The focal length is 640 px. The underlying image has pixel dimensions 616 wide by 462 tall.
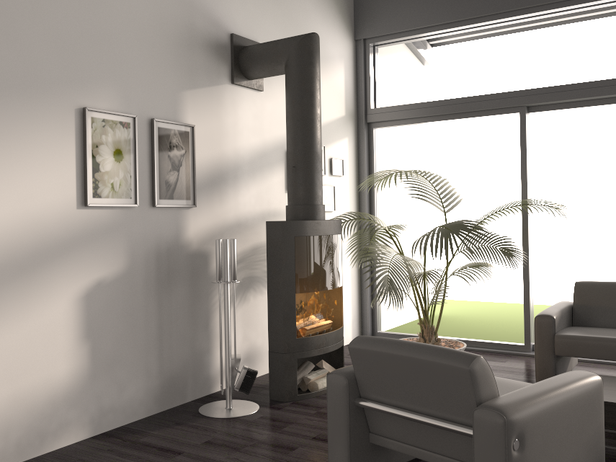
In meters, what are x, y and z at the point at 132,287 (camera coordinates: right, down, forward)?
(-1.10, 0.35, 4.01)

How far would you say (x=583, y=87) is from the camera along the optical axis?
17.7ft

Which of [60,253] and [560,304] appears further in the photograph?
[560,304]

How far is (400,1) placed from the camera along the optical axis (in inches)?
245

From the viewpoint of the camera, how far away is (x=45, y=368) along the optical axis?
11.4ft

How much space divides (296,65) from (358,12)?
223 centimetres

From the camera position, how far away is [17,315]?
3.34 metres

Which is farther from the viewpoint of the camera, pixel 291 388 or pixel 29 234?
pixel 291 388

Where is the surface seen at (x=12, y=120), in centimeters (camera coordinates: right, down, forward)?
(-155, -58, 331)

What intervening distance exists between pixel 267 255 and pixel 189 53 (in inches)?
59.8

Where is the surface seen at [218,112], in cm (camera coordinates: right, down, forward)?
(-66, -88, 471)

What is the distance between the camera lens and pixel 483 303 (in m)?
9.10

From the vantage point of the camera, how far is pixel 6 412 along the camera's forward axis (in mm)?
3286

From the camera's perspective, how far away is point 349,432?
2.93 m

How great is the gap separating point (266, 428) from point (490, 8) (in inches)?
165

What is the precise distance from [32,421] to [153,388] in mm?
870

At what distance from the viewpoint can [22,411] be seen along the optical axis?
337cm

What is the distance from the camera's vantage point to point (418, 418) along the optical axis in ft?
8.80

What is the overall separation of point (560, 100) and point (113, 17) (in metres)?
3.75

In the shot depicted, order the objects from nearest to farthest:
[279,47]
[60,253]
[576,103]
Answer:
[60,253] < [279,47] < [576,103]

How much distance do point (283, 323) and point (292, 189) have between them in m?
0.97

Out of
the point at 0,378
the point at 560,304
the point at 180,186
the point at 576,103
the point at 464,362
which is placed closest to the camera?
the point at 464,362
